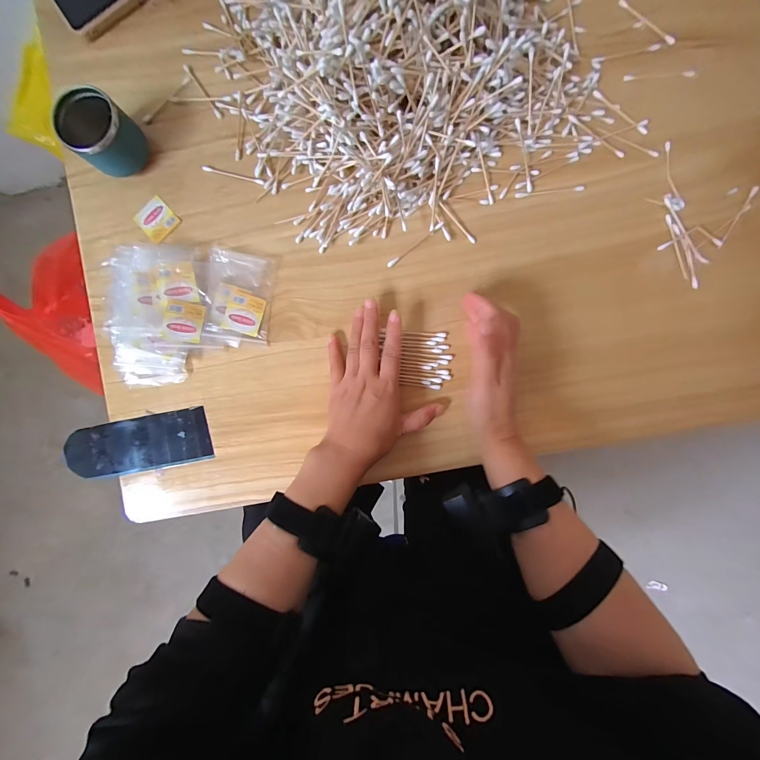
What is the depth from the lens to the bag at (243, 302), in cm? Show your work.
Edge pixels: (238, 252), (238, 346)
Actual span across the line of sight ≈ 10.4 cm
Apparent span = 346 - 252 = 94 px
Focal length ≈ 330 px
Depth = focal length * actual span / apparent span = 330 * 10.4 / 94 = 36.5 cm
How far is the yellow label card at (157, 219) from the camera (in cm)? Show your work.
Edge pixels: (143, 206), (170, 234)
Actual span across the line of sight ≈ 4.4 cm
Apparent span = sqrt((170 - 143)^2 + (234 - 206)^2) = 39 px
Depth = focal length * actual span / apparent span = 330 * 4.4 / 39 = 37.2 cm
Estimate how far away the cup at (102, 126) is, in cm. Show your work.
Edge pixels: (60, 95), (140, 173)
Actual span across the line of sight ≈ 11.8 cm
Apparent span = sqrt((140 - 60)^2 + (173 - 95)^2) = 112 px
Depth = focal length * actual span / apparent span = 330 * 11.8 / 112 = 34.8 cm
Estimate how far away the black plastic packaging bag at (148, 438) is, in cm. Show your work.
Edge pixels: (65, 459), (209, 431)
Actual span across the line of sight ≈ 16.7 cm
Apparent span = sqrt((209 - 65)^2 + (459 - 431)^2) = 147 px
Depth = focal length * actual span / apparent span = 330 * 16.7 / 147 = 37.5 cm
